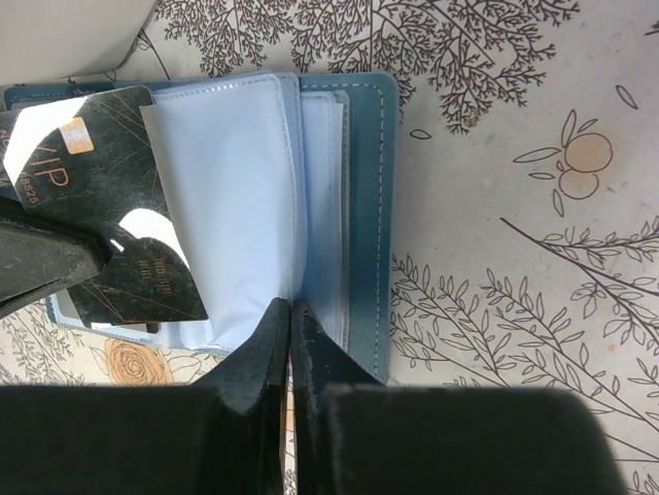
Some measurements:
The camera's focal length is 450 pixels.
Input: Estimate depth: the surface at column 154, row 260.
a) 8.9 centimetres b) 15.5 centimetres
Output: b) 15.5 centimetres
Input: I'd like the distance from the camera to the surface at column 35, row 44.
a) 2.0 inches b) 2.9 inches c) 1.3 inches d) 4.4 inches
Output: d) 4.4 inches
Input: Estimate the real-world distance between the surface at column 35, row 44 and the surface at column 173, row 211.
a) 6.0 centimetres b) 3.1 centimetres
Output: a) 6.0 centimetres
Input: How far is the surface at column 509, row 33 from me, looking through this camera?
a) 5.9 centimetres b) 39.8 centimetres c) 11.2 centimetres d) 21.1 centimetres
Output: c) 11.2 centimetres
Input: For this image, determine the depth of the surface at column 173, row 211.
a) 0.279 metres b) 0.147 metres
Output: b) 0.147 metres
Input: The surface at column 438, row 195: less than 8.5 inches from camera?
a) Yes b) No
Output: a) Yes
